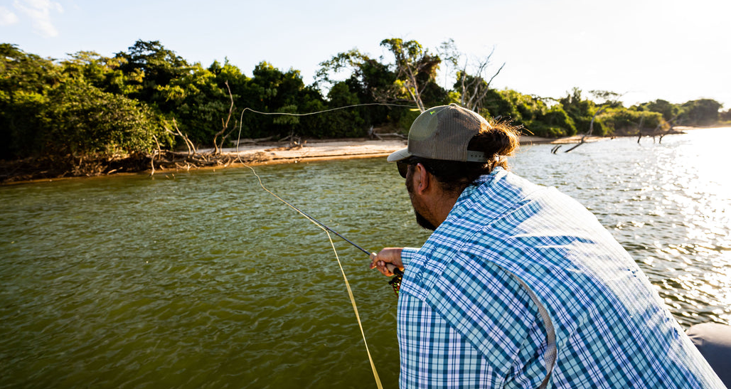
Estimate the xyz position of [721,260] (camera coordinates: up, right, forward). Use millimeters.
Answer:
(-1119, 6028, 6863)

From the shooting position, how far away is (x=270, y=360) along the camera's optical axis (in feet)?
14.2

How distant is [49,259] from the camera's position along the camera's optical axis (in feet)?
25.2

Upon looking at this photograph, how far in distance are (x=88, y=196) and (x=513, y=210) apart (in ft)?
56.0

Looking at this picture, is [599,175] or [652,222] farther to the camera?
[599,175]

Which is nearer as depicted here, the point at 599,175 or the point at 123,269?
the point at 123,269

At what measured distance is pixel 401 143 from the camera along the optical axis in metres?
34.8

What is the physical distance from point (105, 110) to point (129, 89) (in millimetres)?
8409

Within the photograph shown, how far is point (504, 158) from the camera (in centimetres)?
178

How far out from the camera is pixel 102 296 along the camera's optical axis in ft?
19.5

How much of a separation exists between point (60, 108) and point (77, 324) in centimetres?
1841

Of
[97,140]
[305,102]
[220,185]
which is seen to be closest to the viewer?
[220,185]

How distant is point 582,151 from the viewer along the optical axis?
3478 cm

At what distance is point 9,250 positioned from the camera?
27.4 feet

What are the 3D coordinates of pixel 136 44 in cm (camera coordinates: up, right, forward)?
(1125, -1713, 3035)

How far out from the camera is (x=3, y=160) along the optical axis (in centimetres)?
2332

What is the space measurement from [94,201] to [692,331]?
52.0 ft

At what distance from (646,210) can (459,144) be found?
1147 centimetres

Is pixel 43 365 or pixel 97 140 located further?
pixel 97 140

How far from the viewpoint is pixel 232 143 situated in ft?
101

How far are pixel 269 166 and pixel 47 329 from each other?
20.1 meters

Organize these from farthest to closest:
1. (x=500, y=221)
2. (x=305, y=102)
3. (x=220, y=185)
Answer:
(x=305, y=102)
(x=220, y=185)
(x=500, y=221)

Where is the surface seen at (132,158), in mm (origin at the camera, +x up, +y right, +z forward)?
(2015, -12925, 22528)
